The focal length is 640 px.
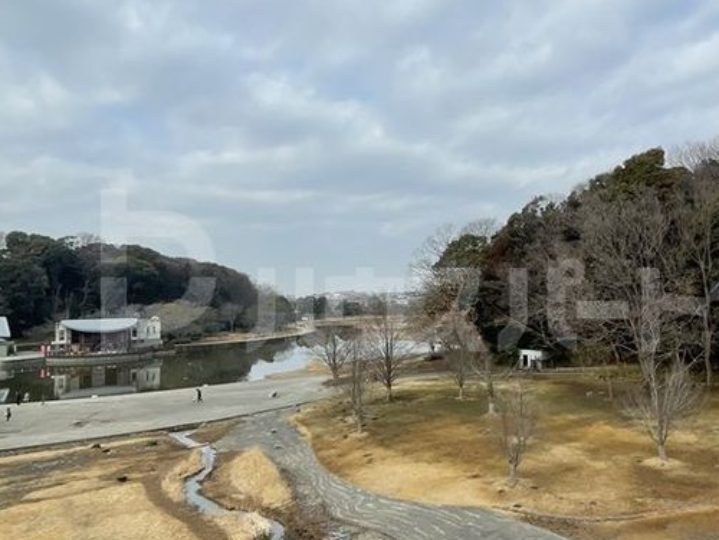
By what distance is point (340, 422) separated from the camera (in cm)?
1995

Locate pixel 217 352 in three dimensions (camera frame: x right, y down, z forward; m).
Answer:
(-11.19, 6.91, 56.08)

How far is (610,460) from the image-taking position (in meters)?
12.4

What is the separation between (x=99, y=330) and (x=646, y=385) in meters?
45.4

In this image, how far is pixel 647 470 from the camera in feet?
37.6

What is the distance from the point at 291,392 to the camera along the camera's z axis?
2821 cm

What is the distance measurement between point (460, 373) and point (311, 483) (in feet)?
29.2

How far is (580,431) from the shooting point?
15.0 metres

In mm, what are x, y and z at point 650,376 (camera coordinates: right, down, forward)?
(6778, 2493, 13867)

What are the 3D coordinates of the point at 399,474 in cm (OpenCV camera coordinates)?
(92, 429, 1342)

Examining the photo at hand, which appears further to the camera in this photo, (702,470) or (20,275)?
(20,275)

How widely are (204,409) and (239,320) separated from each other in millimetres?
49616

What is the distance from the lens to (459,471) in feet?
42.3

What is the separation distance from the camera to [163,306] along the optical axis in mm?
63541

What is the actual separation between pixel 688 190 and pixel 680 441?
44.5 ft

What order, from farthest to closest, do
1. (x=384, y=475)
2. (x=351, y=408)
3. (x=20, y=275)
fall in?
(x=20, y=275)
(x=351, y=408)
(x=384, y=475)

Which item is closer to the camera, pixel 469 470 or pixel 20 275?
pixel 469 470

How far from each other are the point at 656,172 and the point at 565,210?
14.3 feet

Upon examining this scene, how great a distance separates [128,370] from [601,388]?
1296 inches

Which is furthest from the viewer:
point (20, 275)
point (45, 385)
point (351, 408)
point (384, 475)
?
point (20, 275)

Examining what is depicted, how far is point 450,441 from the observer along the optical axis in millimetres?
15601

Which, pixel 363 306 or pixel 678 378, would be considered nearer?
pixel 678 378

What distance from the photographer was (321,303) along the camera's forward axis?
8173 centimetres
